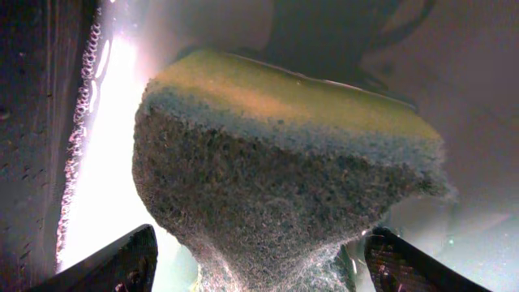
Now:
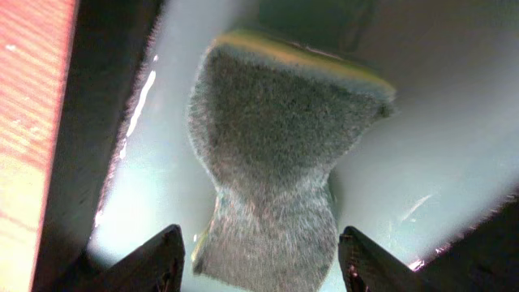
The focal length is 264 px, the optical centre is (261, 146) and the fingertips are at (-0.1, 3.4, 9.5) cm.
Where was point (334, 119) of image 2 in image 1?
[346, 198]
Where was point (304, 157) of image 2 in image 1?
[302, 246]
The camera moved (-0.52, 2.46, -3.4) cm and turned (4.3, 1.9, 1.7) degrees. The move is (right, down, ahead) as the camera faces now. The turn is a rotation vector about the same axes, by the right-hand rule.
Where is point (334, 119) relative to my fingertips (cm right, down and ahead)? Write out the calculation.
Same point in image 1: (346, 198)
Lens distortion: small
Corrected for the turn = (346, 198) rotated by (-4.3, -1.9, -1.7) degrees = (340, 216)
Parallax in y = 216 - 119 = 97 px
Pixels from centre = 216 - 146 = 70 px
Depth = (focal length * move down - pixels from centre * move ahead) / parallax = (264 * 2.46 - 70 * (-3.4)) / 97 = (649.44 - (-238)) / 97 = 887.44 / 97 = 9.1 cm
Right of the camera = (x - centre x) * depth / focal length = (334 - 261) * 9.1 / 264 = 2.5 cm
Down from the camera = (y - centre y) * depth / focal length = (119 - 146) * 9.1 / 264 = -0.9 cm
From the fingertips = (right, down, depth) - fingertips = (2.5, -0.9, 9.1) - (-0.1, 3.4, 9.5) = (2.6, -4.3, -0.4) cm
Between the fingers? no
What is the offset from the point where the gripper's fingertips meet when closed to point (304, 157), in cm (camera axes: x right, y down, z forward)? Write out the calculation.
Same point in image 1: (302, 246)
Lens distortion: small
Corrected for the turn = (302, 246) rotated by (-4.3, -1.9, -1.7) degrees = (298, 268)
Parallax in y = 268 - 157 = 111 px
Pixels from centre = 268 - 146 = 122 px
Depth = (focal length * move down - pixels from centre * move ahead) / parallax = (264 * 2.46 - 122 * (-3.4)) / 111 = (649.44 - (-414.8)) / 111 = 1064.24 / 111 = 9.6 cm
Right of the camera = (x - centre x) * depth / focal length = (304 - 261) * 9.6 / 264 = 1.6 cm
Down from the camera = (y - centre y) * depth / focal length = (157 - 146) * 9.6 / 264 = 0.4 cm
From the fingertips = (right, down, depth) - fingertips = (1.6, 0.4, 9.6) - (-0.1, 3.4, 9.5) = (1.7, -3.0, 0.1) cm
Between the fingers? no
